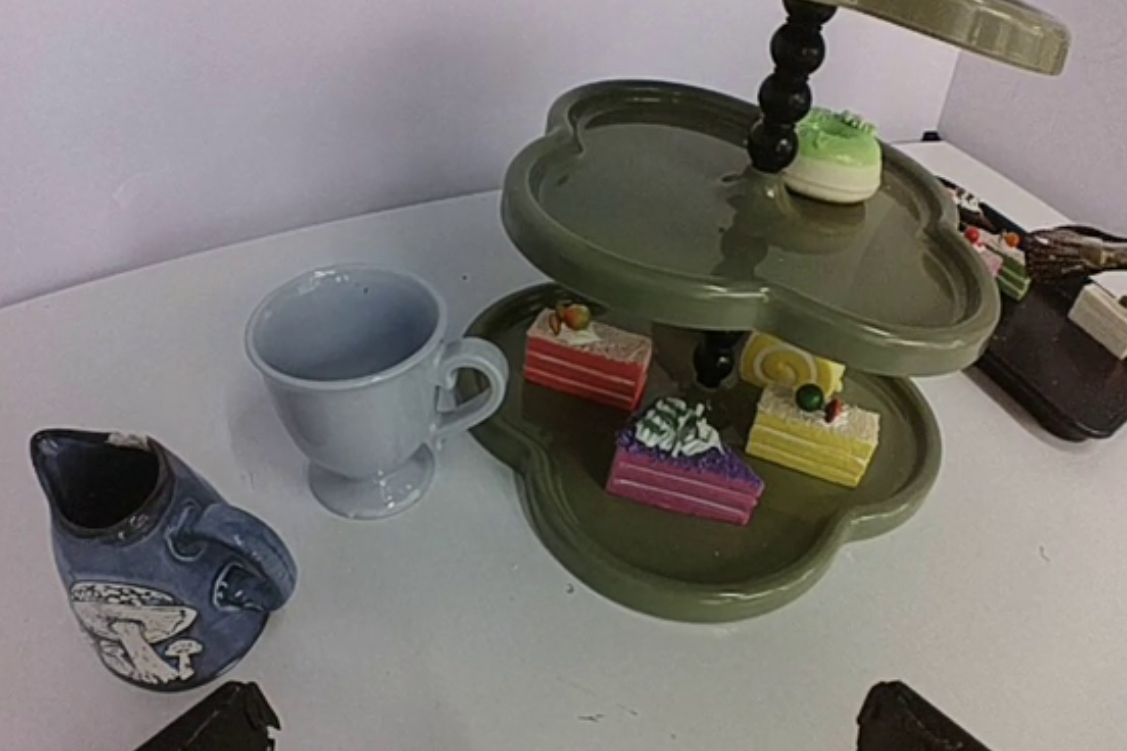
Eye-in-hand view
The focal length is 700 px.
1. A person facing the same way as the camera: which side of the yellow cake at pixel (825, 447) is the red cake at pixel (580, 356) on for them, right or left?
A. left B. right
A. left
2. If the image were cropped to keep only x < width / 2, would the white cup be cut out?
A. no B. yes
A. no
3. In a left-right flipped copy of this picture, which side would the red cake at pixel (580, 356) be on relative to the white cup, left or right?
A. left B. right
A. left
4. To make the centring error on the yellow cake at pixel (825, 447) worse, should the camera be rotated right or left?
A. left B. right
A. left
